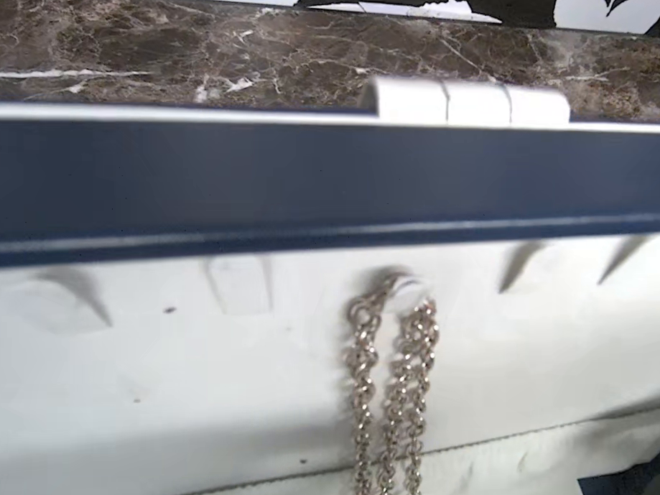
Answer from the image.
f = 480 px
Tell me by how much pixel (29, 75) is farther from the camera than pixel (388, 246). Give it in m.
0.325
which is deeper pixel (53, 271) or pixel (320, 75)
pixel (320, 75)
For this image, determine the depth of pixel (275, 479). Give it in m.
0.144
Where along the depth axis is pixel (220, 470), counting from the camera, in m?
0.134
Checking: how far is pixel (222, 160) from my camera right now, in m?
0.077
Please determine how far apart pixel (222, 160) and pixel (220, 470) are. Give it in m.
0.089
